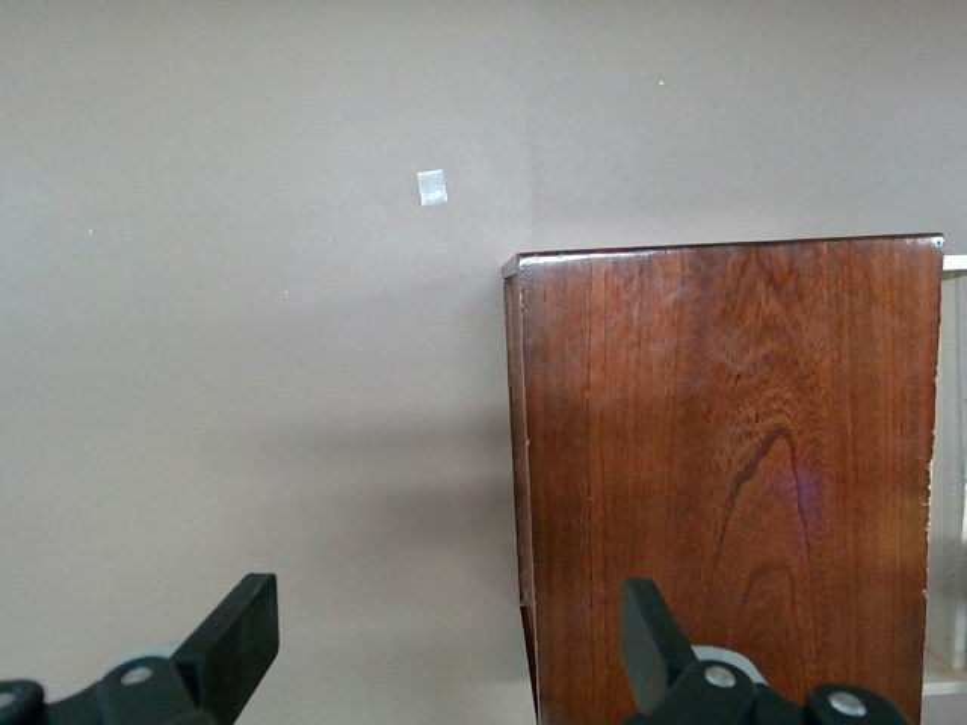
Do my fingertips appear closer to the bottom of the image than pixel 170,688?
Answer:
No
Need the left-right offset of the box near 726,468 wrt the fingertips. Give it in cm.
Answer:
right: 15.7
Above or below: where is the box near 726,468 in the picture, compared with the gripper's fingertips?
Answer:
Above
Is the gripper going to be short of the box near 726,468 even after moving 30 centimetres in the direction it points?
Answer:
No
